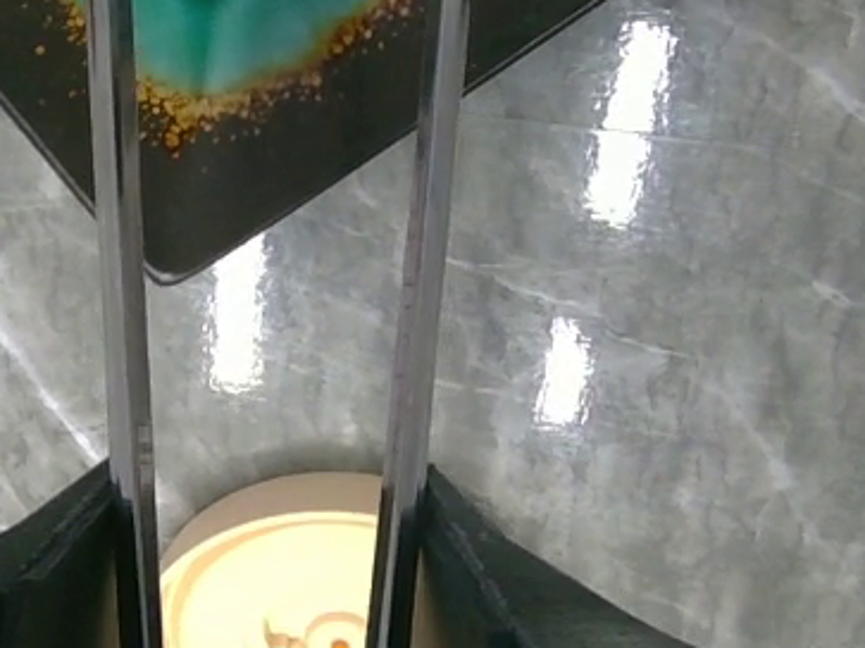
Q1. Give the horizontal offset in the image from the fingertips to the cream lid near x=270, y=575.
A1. For the cream lid near x=270, y=575: 0.6 centimeters to the left.

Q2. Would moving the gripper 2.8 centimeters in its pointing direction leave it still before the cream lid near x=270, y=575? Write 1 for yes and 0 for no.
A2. 1

